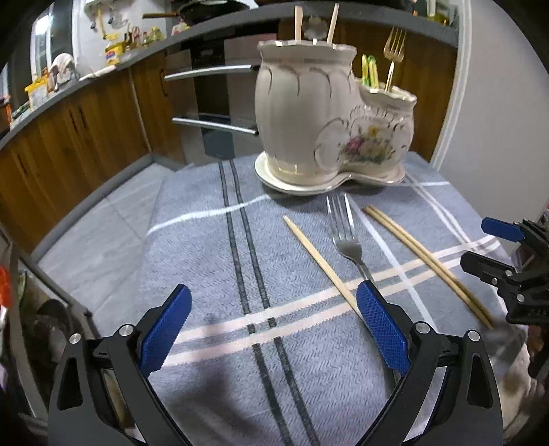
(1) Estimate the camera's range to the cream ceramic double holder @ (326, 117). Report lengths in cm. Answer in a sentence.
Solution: The cream ceramic double holder @ (326, 117) appears at a camera distance of 14.3 centimetres.
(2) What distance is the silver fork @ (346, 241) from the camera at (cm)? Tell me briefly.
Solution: The depth of the silver fork @ (346, 241) is 18.0 centimetres.
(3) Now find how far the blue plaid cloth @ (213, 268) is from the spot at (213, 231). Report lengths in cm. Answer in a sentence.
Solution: In the real scene, the spot at (213, 231) and the blue plaid cloth @ (213, 268) are separated by 4.0 centimetres, point to point.
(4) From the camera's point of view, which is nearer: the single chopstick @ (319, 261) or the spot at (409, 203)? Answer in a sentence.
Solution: From the camera's viewpoint, the closer of the single chopstick @ (319, 261) and the spot at (409, 203) is the single chopstick @ (319, 261).
